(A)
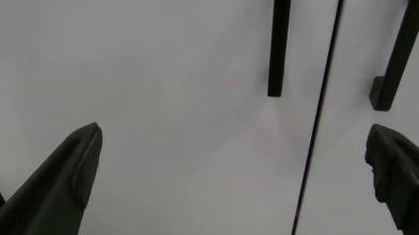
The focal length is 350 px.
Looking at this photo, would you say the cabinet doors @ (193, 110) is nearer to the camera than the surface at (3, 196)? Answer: yes
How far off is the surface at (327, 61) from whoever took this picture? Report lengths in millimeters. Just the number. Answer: 268
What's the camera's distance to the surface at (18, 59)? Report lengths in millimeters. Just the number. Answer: 331
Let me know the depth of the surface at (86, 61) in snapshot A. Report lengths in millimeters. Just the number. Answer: 319
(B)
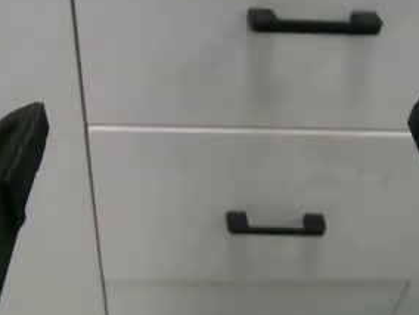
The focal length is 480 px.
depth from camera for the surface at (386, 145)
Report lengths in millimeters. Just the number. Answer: 462
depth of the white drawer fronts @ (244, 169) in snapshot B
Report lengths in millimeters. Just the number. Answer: 466
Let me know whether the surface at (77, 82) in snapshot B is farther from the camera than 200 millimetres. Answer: yes
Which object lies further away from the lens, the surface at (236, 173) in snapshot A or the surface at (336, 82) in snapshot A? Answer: surface at (236, 173) in snapshot A
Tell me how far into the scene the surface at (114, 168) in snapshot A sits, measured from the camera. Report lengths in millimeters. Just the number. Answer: 391
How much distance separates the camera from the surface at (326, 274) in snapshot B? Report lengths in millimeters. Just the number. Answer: 574
